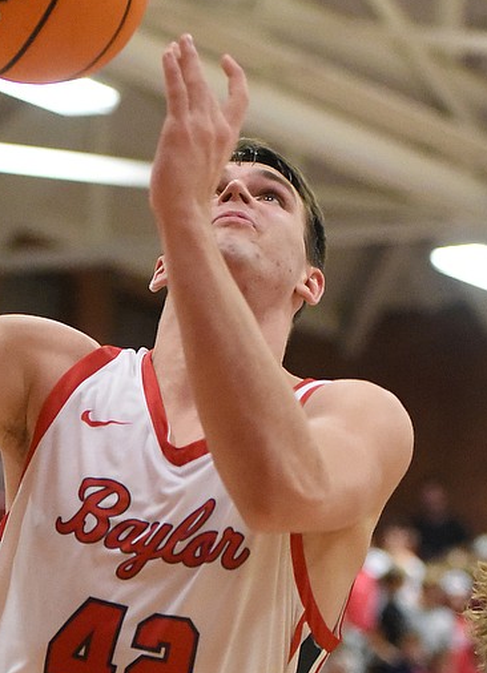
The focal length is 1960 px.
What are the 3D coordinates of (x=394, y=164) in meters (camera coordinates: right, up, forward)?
(1.19, 1.35, 15.59)

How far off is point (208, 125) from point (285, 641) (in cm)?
88

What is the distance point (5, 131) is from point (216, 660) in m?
15.0

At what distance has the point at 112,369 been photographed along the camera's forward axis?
344cm

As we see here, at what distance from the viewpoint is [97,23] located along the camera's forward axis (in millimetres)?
3416

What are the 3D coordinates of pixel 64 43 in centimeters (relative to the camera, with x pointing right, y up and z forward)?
(-31, 50, 339)

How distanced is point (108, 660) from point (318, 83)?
1230 centimetres

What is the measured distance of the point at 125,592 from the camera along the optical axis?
313 cm

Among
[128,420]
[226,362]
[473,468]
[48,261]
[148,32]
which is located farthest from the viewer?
[473,468]

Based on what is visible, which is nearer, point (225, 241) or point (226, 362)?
point (226, 362)

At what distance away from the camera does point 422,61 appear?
14925 millimetres

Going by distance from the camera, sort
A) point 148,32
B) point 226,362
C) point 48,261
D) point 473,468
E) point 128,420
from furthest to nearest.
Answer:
1. point 473,468
2. point 48,261
3. point 148,32
4. point 128,420
5. point 226,362

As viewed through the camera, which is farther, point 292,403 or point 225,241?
point 225,241

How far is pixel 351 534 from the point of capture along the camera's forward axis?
3.24m

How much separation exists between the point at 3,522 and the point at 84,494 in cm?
22

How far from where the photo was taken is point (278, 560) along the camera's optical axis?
3166mm

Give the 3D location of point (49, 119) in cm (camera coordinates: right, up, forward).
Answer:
(-175, 196, 1780)

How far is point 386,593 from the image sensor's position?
15.5 metres

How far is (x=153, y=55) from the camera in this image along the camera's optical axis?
524 inches

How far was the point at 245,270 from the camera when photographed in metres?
3.37

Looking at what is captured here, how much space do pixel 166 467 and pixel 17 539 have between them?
0.28 meters

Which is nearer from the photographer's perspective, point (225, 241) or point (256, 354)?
point (256, 354)

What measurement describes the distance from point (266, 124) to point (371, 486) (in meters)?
11.6
